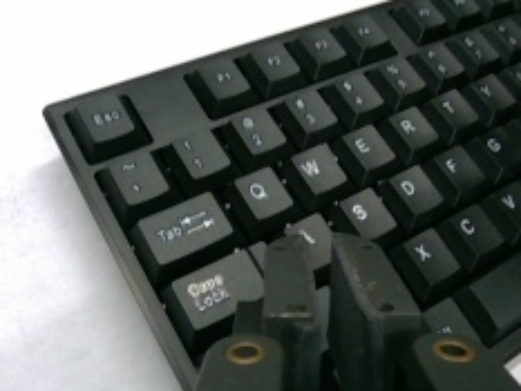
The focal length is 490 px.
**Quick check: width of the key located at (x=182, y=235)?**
Roughly 0.017 m

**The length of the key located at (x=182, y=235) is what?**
Roughly 0.024 m

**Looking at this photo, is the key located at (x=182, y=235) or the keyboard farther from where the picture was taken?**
The keyboard

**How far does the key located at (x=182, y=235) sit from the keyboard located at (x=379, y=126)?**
Roughly 0.075 m

